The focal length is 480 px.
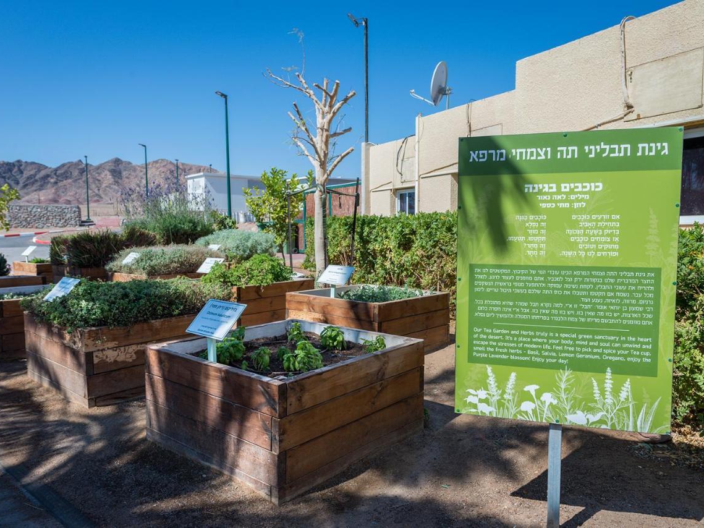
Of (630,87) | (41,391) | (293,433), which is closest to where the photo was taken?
(293,433)

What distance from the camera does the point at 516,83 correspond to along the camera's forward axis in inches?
346

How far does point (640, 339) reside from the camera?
2.21m

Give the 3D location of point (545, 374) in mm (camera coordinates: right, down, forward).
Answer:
(957, 545, 2338)

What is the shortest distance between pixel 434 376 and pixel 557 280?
9.67ft

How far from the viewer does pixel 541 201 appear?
2.33 meters

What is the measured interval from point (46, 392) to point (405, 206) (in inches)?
412

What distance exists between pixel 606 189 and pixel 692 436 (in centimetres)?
234

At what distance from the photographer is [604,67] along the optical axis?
7307 mm

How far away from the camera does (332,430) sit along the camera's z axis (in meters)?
2.92

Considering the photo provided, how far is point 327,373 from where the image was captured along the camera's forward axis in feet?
9.40

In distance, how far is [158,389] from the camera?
3.40m

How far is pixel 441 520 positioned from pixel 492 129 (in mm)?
8946

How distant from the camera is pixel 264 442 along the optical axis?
2682 mm

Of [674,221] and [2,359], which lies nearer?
[674,221]

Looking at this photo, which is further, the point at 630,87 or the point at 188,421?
the point at 630,87

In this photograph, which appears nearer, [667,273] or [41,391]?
[667,273]

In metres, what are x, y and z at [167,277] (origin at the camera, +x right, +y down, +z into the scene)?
(-3.04, 0.23, 7.91)

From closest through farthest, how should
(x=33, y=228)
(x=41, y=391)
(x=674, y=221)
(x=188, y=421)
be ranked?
(x=674, y=221) → (x=188, y=421) → (x=41, y=391) → (x=33, y=228)

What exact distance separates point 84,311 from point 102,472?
158 centimetres

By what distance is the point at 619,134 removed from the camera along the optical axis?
2208 mm

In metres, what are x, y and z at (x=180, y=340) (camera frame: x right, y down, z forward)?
(-1.32, 0.59, 3.69)

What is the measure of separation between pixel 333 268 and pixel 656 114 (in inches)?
201
